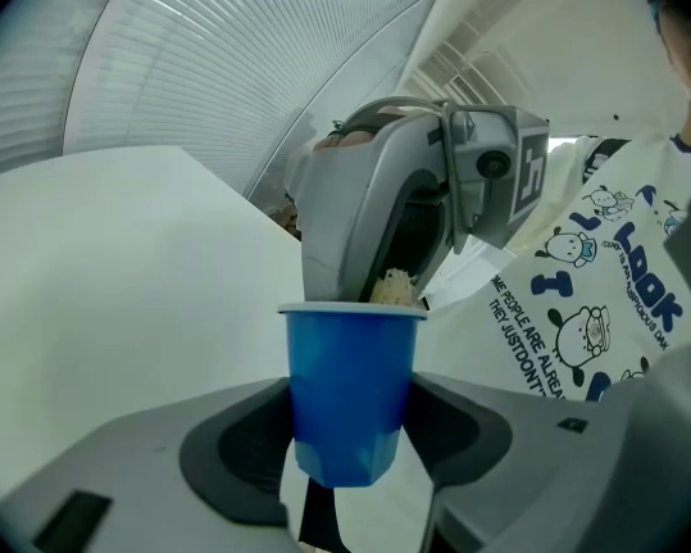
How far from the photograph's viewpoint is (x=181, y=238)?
0.756 ft

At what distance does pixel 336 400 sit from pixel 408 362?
0.130 ft

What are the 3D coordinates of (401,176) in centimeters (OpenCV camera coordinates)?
(2.2, -3.9, 6.8)

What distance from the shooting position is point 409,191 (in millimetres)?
74

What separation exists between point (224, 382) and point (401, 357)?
0.605 feet

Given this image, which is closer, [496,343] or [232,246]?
[496,343]

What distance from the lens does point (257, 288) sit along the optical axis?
283 mm

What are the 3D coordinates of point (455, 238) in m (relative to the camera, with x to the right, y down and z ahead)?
(0.077, -0.027, 0.124)

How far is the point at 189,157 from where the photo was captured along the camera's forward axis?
0.36m

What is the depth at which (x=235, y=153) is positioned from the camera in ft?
2.22

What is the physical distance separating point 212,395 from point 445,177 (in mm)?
157

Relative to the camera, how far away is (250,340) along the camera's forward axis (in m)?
0.22

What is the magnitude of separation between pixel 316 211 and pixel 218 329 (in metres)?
0.20

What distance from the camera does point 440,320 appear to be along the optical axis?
0.594ft

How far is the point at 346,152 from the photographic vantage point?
6.8cm

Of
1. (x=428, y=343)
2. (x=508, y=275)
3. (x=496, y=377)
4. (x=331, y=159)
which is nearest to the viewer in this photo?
(x=331, y=159)

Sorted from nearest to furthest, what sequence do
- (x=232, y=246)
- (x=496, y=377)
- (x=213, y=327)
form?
(x=496, y=377), (x=213, y=327), (x=232, y=246)

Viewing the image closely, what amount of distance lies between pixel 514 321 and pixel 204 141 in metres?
0.85

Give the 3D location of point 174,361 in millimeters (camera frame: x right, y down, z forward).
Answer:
(-164, 82, 141)

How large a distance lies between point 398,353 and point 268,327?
0.22 m

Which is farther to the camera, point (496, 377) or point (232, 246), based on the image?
point (232, 246)

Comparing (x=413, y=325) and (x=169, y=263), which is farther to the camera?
(x=169, y=263)

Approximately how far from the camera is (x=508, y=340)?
0.11 m
